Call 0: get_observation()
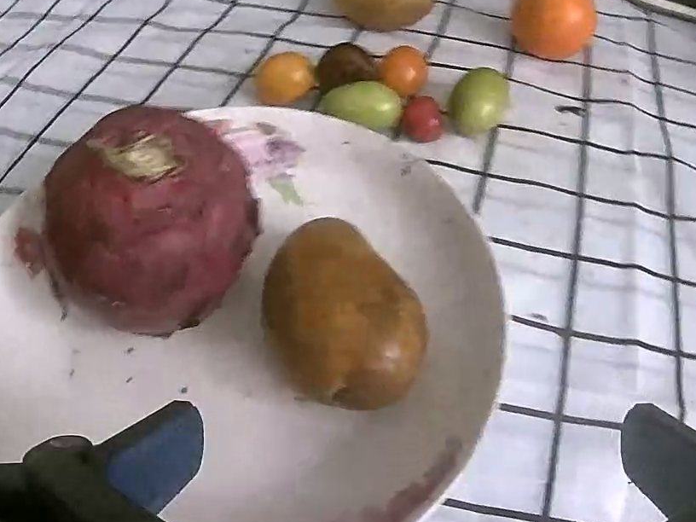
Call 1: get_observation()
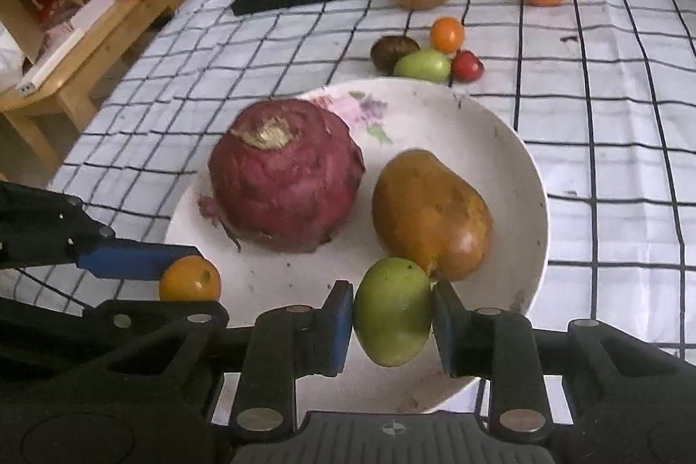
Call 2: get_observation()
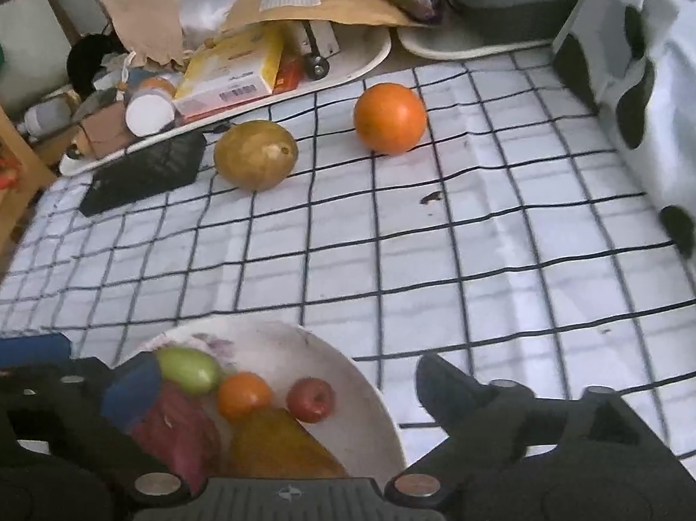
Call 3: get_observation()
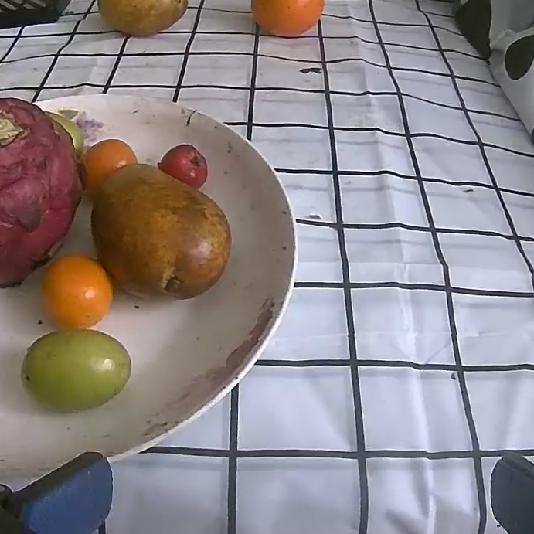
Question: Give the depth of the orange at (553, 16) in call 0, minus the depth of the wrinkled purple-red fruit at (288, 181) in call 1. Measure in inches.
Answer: 6.0 in

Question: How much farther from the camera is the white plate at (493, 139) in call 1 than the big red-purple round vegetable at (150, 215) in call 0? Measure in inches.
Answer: 1.9 in

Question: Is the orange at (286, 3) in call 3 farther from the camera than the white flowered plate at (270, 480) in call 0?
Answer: yep

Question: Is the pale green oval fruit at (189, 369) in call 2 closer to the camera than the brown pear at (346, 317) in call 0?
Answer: nope

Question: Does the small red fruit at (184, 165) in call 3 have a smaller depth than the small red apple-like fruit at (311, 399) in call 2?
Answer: nope

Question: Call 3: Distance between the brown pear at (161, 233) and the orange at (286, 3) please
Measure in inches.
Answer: ~9.6 in

